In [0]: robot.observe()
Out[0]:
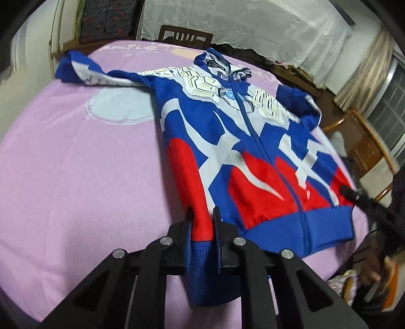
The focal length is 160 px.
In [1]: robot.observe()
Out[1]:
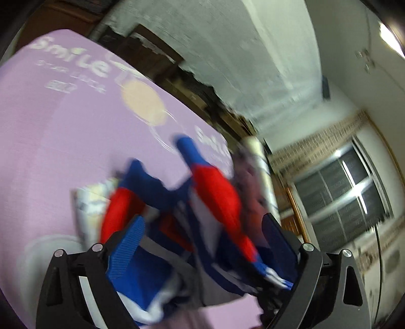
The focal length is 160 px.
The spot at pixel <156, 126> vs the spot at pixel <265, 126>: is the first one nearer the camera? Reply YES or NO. YES
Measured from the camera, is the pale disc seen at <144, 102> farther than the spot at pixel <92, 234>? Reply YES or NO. YES
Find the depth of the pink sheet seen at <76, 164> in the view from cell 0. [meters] 0.142 m
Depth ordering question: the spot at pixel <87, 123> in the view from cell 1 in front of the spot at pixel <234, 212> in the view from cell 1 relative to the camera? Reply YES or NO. NO
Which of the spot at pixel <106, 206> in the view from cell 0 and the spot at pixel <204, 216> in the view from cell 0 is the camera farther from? the spot at pixel <106, 206> in the view from cell 0
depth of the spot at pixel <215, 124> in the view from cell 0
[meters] 0.189 m
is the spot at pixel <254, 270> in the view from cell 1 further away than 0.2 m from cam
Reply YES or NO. NO
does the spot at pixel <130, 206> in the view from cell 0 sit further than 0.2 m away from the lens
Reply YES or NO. NO
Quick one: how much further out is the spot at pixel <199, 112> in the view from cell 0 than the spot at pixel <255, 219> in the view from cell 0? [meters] 0.072 m
